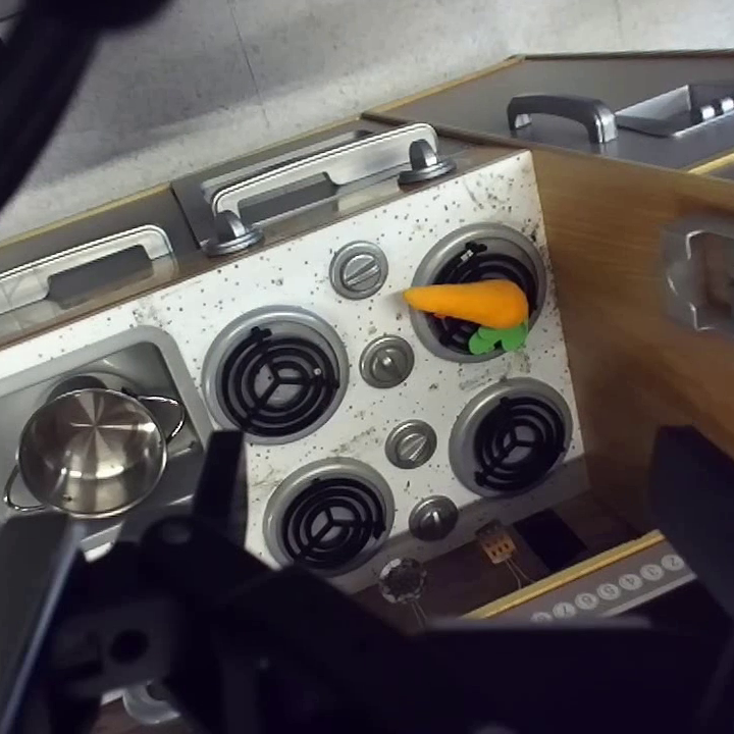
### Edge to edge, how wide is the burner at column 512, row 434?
12.2 centimeters

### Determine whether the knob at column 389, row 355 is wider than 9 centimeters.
no

